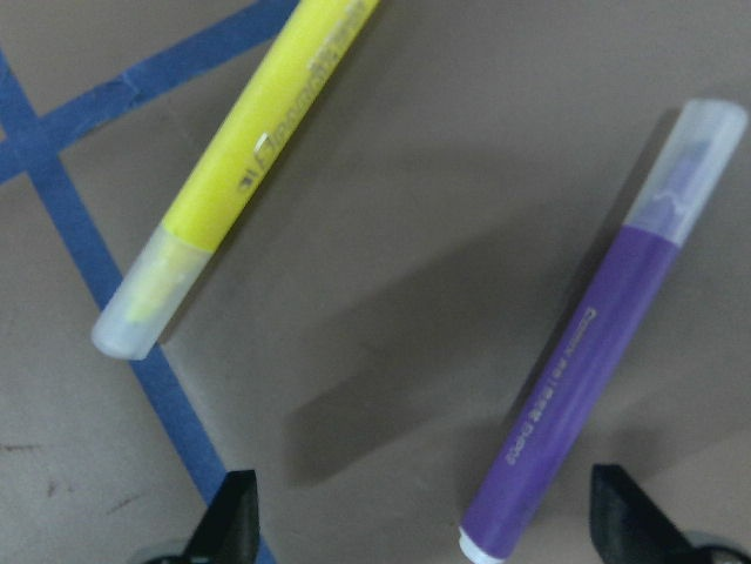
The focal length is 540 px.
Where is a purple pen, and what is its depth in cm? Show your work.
Position in the image: (705, 135)
Edge pixels: (573, 316), (626, 345)
Size in pixels = √((626 − 573)² + (345 − 316)²) = 60 px
Physical size ≈ 1.5 cm
Distance from the camera = focal length × physical size ÷ size in pixels = 540 × 1.5 ÷ 60 = 13.5 cm
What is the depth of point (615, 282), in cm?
14.0
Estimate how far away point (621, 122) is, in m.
0.144
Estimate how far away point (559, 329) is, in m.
0.150
